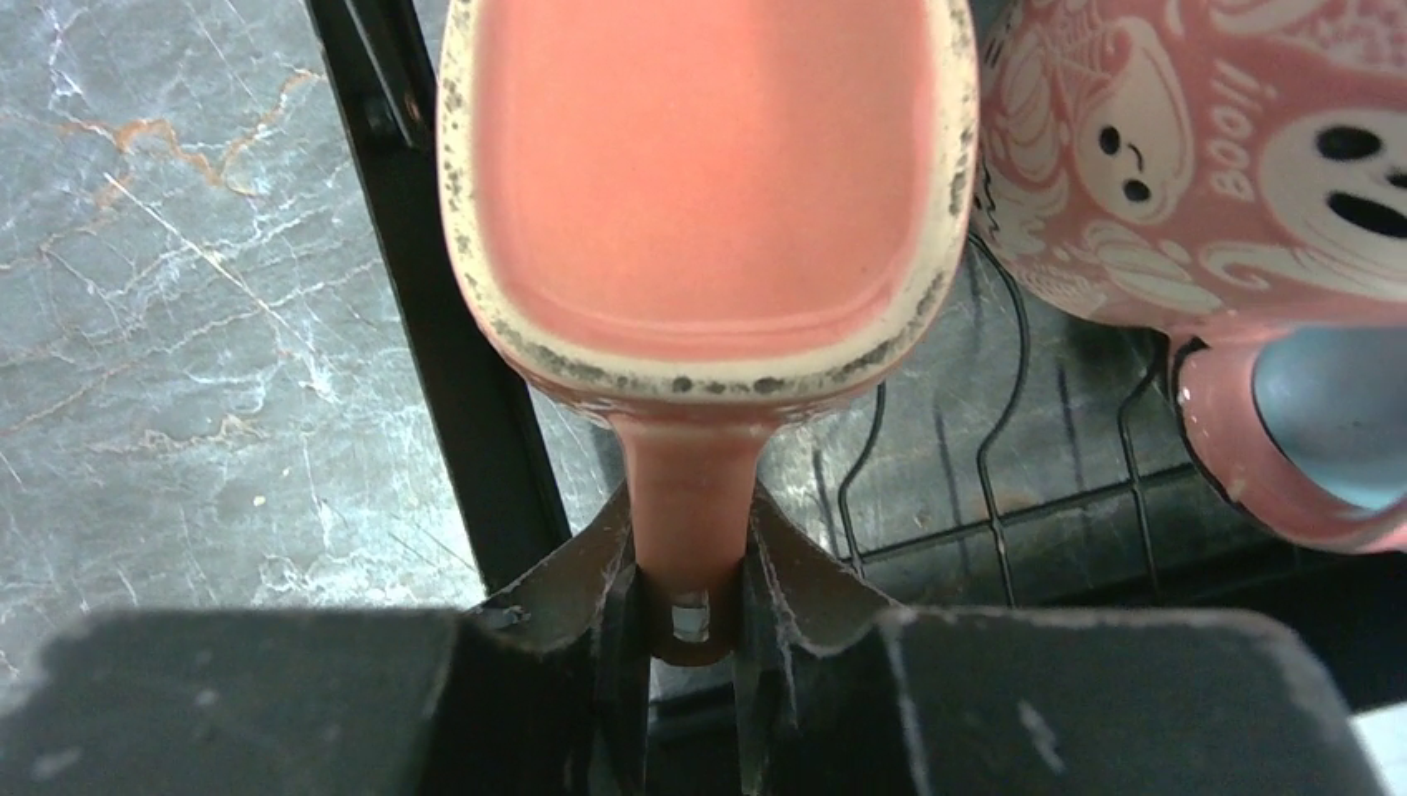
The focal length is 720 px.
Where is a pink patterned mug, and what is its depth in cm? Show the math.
Location: (710, 153)
Endpoints: (485, 331), (923, 331)
Span in the image = 923 - 485 = 438 px
Physical span ≈ 4.3 cm
Distance = focal length · physical span / span in the image = 720 · 4.3 / 438 = 7.1 cm
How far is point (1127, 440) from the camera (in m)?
0.197
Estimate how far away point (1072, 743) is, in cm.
3.1
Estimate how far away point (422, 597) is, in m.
0.206
